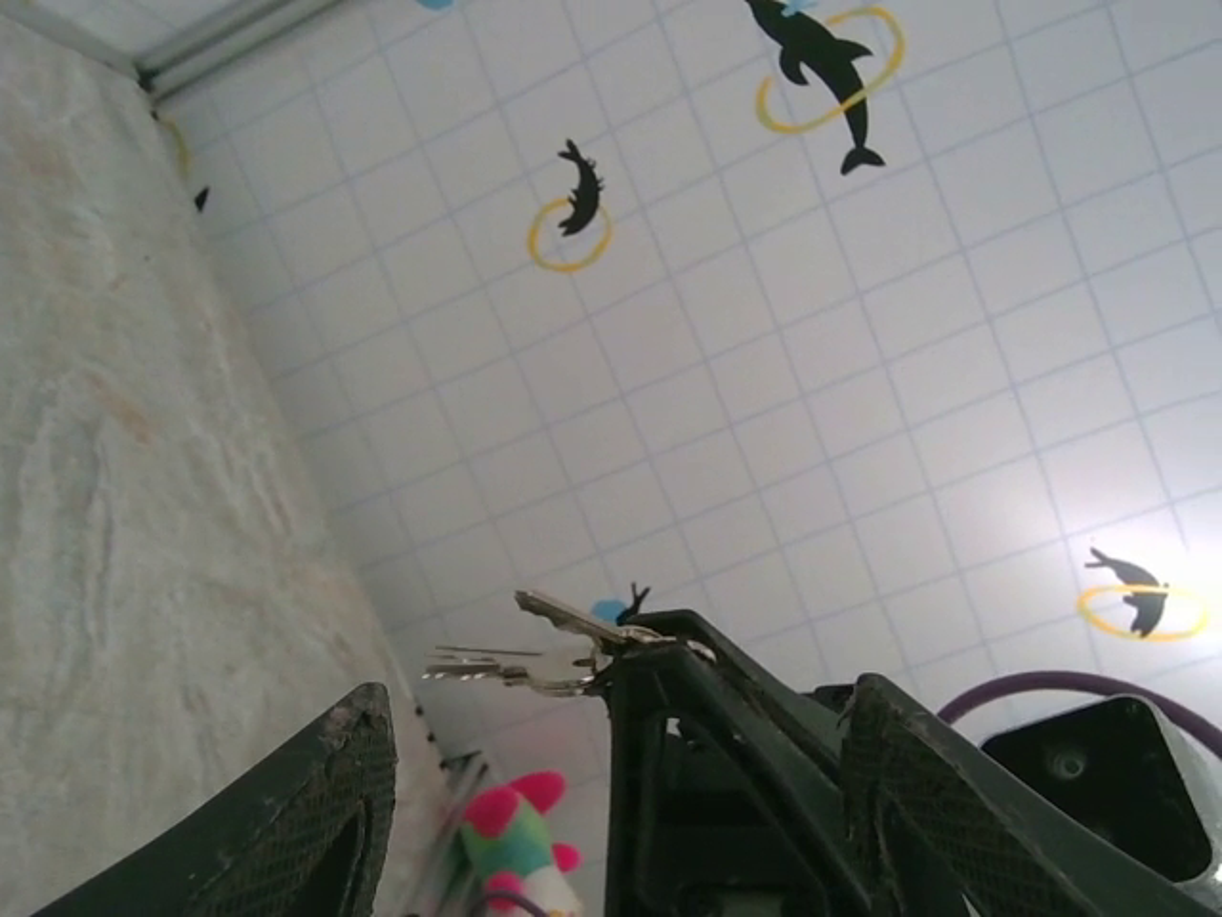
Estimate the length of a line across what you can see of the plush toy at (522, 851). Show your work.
Real size ≈ 8.3 cm
Endpoints: (472, 862), (558, 844)
Size in pixels = √((558 - 472)² + (862 - 844)²) = 88 px
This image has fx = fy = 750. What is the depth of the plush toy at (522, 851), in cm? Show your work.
Distance from the camera = focal length · real size / size in pixels = 750 · 8.3 / 88 = 70.7 cm
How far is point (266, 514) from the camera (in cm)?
59.3
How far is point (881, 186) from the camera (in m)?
0.666
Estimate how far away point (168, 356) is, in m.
0.552
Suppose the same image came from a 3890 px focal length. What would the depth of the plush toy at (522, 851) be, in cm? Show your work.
Distance from the camera = focal length · real size / size in pixels = 3890 · 8.3 / 88 = 366.9 cm
